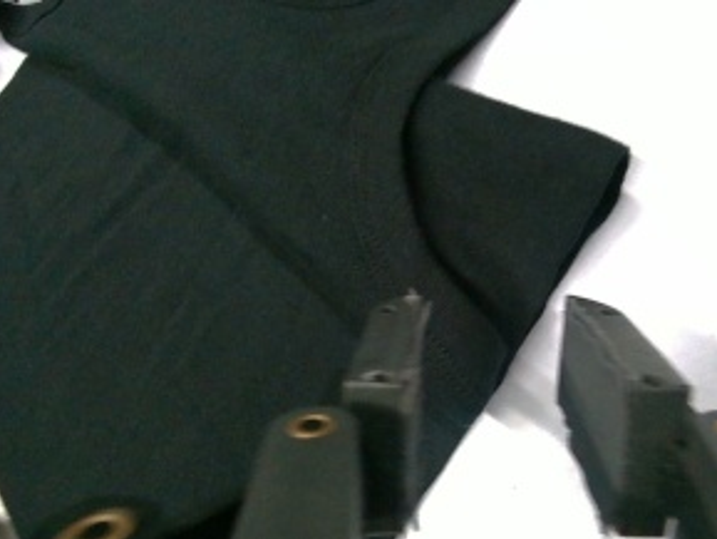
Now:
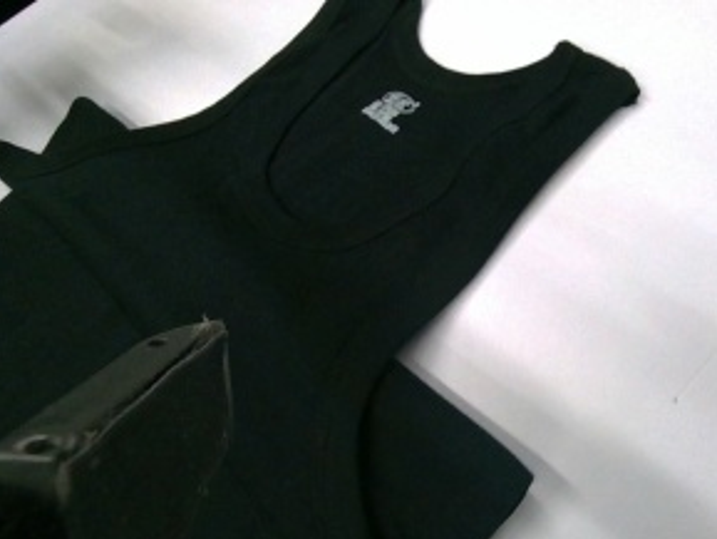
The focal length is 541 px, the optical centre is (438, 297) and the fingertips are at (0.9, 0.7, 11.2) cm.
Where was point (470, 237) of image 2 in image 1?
out of view
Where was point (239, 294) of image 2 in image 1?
[248, 44]
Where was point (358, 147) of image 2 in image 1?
out of view
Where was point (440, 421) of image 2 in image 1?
[500, 117]
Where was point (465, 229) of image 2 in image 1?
out of view
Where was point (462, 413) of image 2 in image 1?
[526, 109]
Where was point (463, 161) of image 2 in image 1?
out of view
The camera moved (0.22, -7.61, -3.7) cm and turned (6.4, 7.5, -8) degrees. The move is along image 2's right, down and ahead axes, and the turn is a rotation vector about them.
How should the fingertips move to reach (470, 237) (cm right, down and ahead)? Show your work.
Same point in image 1: out of view, so can't triangulate
Estimated depth ≈ 23.7 cm
Right of the camera = (x - centre x) * depth / focal length = (470 - 438) * 23.7 / 541 = 1.4 cm
Down from the camera = (y - centre y) * depth / focal length = (237 - 297) * 23.7 / 541 = -2.6 cm
Offset = (right, down, depth) - fingertips = (1.4, -2.6, 23.7) - (0.9, 0.7, 11.2) = (0.5, -3.3, 12.5) cm
Between the fingers? no
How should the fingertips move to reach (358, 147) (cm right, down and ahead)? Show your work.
Same point in image 1: out of view, so can't triangulate
Estimated depth ≈ 28.0 cm
Right of the camera = (x - centre x) * depth / focal length = (358 - 438) * 28.0 / 541 = -4.1 cm
Down from the camera = (y - centre y) * depth / focal length = (147 - 297) * 28.0 / 541 = -7.8 cm
Offset = (right, down, depth) - fingertips = (-4.1, -7.8, 28.0) - (0.9, 0.7, 11.2) = (-5.0, -8.5, 16.8) cm
Between the fingers? no
